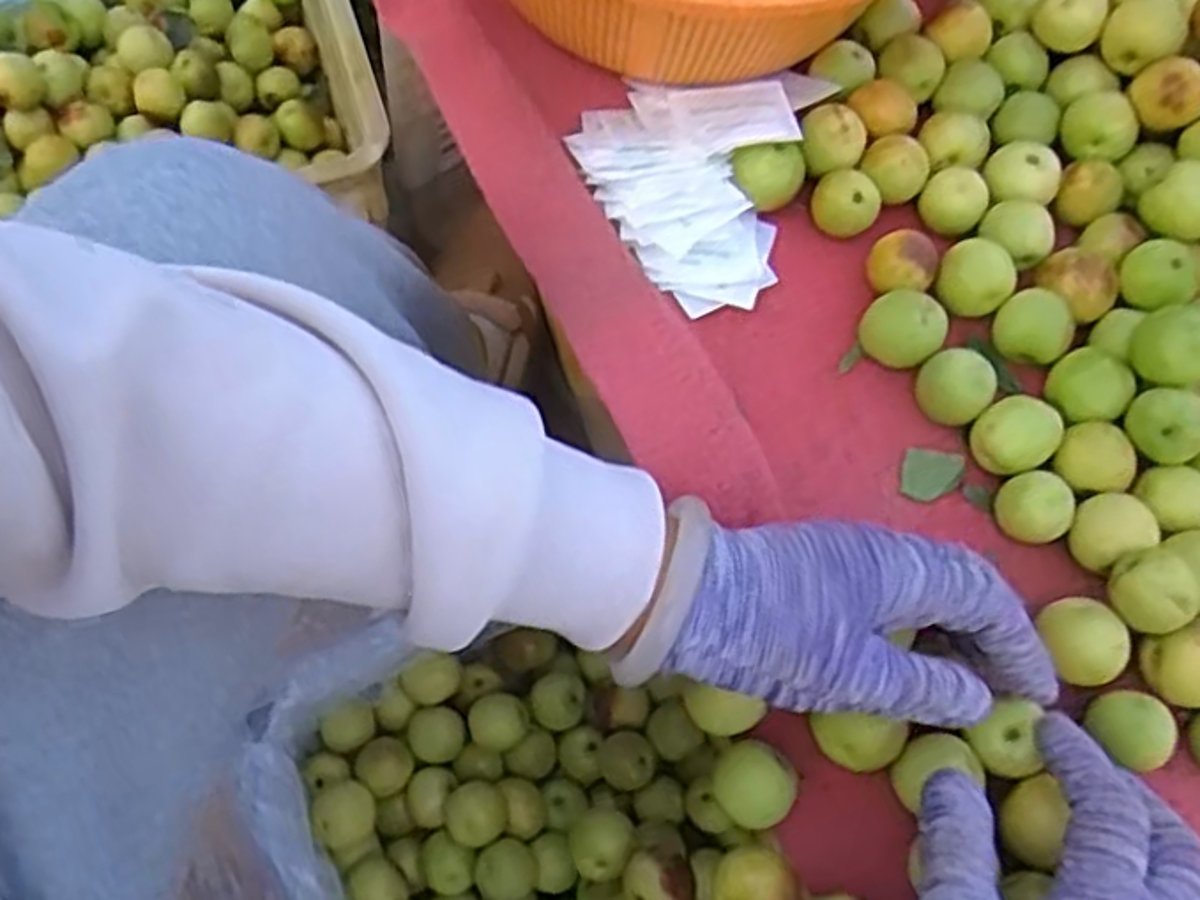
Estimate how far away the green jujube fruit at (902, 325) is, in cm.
46.9
